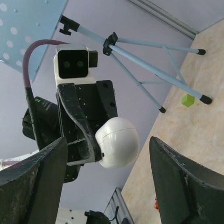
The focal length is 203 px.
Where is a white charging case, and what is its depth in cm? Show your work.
Location: (117, 142)
Edges: (113, 117), (121, 167)
Apparent size = sqrt((121 - 113)^2 + (167 - 117)^2) = 51 px
Actual size: about 3.9 cm
Depth = focal length * actual size / apparent size = 203 * 3.9 / 51 = 15.5 cm
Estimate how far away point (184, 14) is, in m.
0.759
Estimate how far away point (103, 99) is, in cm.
24.8
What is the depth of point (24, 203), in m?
0.074
